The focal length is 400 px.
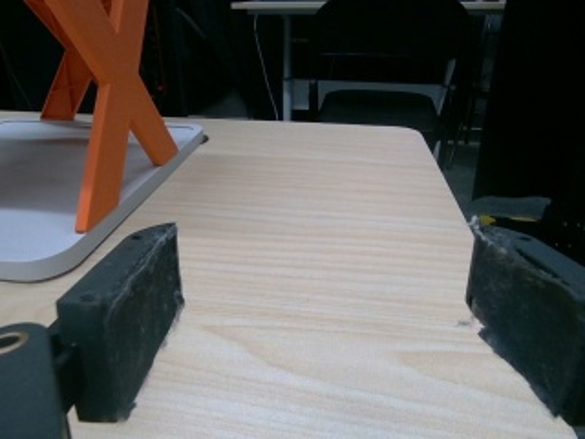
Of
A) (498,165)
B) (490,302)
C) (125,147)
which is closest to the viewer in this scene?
(490,302)

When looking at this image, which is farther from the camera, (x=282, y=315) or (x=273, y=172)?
(x=273, y=172)

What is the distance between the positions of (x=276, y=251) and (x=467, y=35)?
1.111 metres

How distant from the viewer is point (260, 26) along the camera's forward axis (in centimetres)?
195.9

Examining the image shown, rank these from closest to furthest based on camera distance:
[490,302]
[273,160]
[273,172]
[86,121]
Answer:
1. [490,302]
2. [273,172]
3. [273,160]
4. [86,121]

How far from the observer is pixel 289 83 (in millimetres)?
1953

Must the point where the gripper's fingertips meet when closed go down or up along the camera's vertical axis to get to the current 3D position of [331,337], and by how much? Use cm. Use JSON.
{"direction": "down", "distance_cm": 4.6}

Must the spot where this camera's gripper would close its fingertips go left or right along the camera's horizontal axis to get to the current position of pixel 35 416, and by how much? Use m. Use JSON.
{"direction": "left", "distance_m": 0.038}

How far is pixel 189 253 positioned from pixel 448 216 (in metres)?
0.176

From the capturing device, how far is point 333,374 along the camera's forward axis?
0.160m

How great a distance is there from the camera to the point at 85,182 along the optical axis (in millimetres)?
230

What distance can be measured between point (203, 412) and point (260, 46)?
2.093 metres

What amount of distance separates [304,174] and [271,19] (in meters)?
1.855

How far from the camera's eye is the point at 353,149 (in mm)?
397

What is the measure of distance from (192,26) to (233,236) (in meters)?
1.886

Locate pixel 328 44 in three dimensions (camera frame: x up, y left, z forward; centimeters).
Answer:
(51.4, -10.5, 116.7)

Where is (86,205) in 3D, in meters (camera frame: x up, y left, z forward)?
(0.008, 0.118, 0.226)

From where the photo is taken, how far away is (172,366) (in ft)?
0.532

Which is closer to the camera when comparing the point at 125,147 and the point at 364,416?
the point at 364,416

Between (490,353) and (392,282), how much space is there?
0.058 meters

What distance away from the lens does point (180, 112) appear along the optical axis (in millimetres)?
2003

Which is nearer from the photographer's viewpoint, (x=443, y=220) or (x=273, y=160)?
(x=443, y=220)

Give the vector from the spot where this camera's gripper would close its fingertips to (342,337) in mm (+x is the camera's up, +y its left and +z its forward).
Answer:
(-46, -15, 65)

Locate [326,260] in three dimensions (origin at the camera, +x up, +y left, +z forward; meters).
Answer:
(-0.024, -0.019, 0.229)

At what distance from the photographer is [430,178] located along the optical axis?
33.5 centimetres

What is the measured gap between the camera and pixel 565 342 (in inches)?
2.73

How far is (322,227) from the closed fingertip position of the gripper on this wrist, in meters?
0.149
